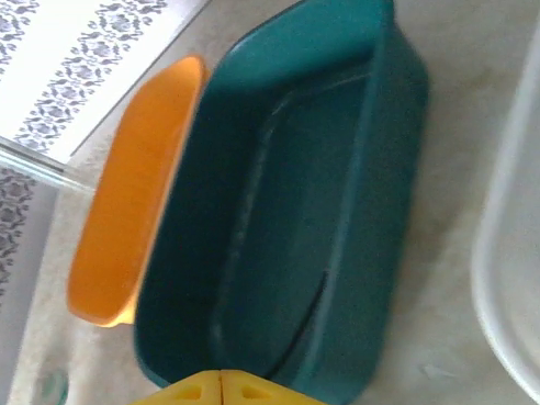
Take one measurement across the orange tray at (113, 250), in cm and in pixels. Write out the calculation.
True span ≈ 24.5 cm
Edges: (93, 323), (171, 65)
Span in the image = √((171 - 93)² + (323 - 65)²) = 270 px
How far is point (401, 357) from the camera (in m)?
0.211
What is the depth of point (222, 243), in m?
0.332
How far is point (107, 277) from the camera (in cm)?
44.8
